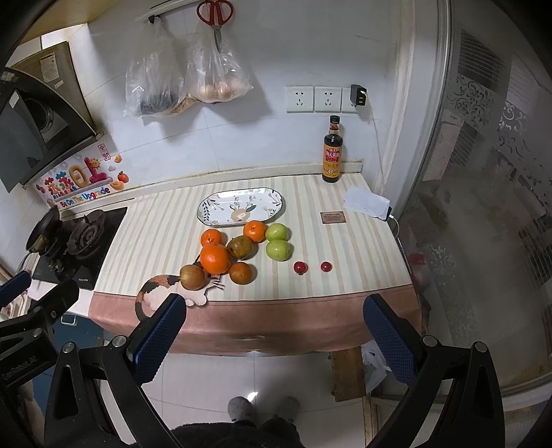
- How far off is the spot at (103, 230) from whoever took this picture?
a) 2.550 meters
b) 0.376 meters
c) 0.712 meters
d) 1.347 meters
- c) 0.712 meters
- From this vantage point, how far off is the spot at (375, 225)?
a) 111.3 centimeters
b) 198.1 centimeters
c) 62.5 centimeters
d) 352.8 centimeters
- c) 62.5 centimeters
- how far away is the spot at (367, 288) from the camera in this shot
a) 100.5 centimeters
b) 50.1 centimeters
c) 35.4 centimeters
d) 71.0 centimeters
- b) 50.1 centimeters
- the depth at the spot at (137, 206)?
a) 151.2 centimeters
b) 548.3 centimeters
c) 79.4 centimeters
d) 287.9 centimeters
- c) 79.4 centimeters
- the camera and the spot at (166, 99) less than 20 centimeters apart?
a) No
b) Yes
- a) No
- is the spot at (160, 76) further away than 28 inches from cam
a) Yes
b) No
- b) No
